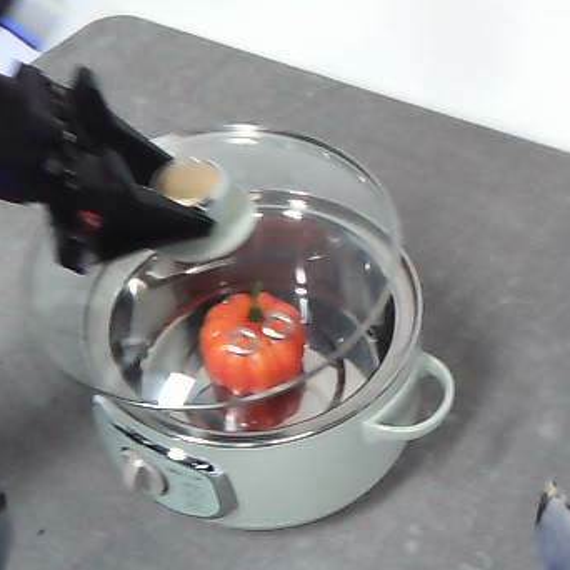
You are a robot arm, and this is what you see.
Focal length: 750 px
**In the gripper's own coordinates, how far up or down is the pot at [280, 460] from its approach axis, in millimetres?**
152 millimeters down

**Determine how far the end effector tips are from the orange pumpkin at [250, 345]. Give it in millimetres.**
405 millimeters

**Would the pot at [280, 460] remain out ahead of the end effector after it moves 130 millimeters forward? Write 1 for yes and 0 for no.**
1

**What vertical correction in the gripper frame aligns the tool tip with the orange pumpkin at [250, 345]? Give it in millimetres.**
107 millimeters down

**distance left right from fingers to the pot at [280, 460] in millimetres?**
3 millimeters right

